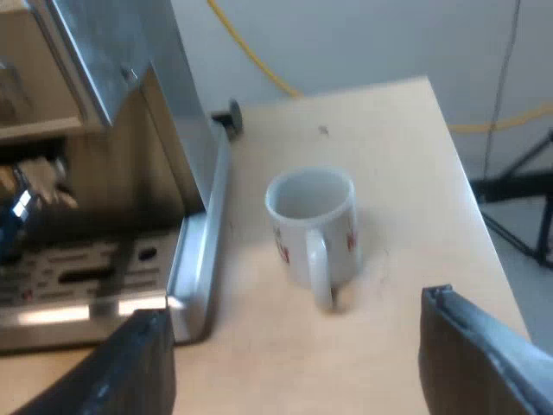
farther from lens, the surface at x=131, y=73 or the surface at x=23, y=297 - the surface at x=23, y=297
the surface at x=131, y=73 → the surface at x=118, y=298 length - 19.6 cm
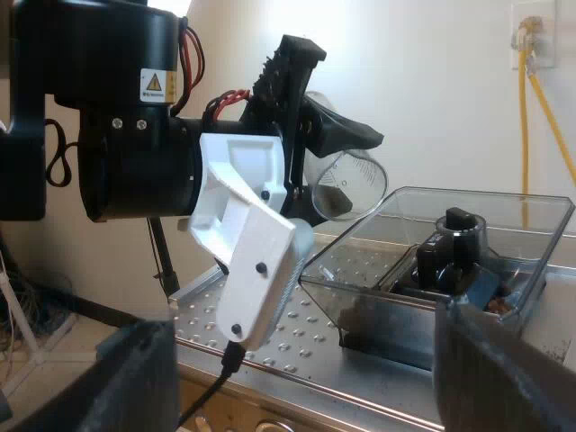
farther from lens, the surface at x=24, y=263 or the surface at x=245, y=295 - the surface at x=24, y=263
the surface at x=85, y=16 → the surface at x=24, y=263 length - 295.5 cm
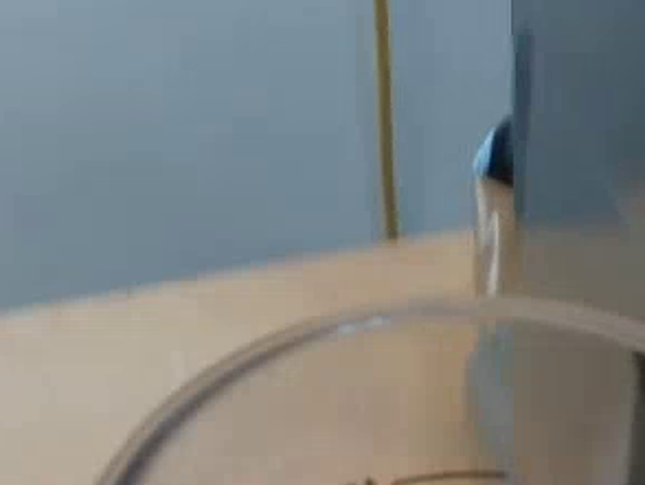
the surface at x=123, y=301 → the surface at x=196, y=170 length - 55.3 cm
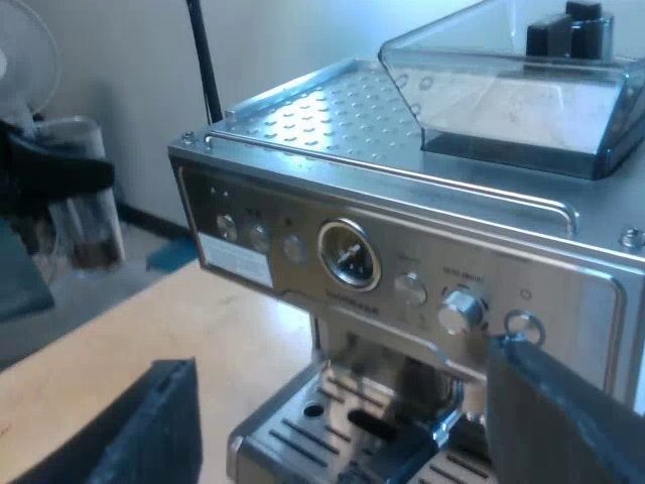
the surface at x=160, y=123 → the surface at x=488, y=39 length - 202.2 cm
